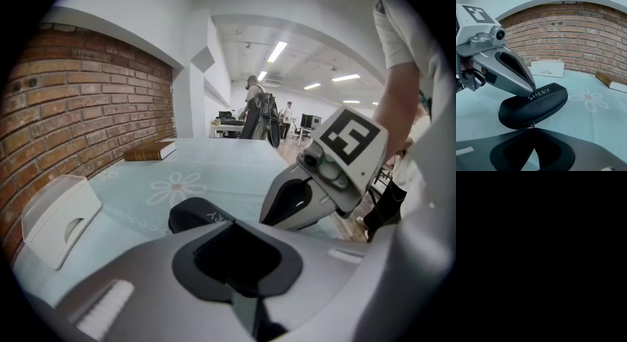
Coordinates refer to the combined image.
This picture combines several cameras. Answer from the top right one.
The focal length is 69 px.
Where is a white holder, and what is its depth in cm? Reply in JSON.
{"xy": [547, 67], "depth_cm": 40.3}
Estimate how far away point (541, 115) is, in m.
0.120
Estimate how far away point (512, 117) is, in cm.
10.6
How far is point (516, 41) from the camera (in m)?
0.715
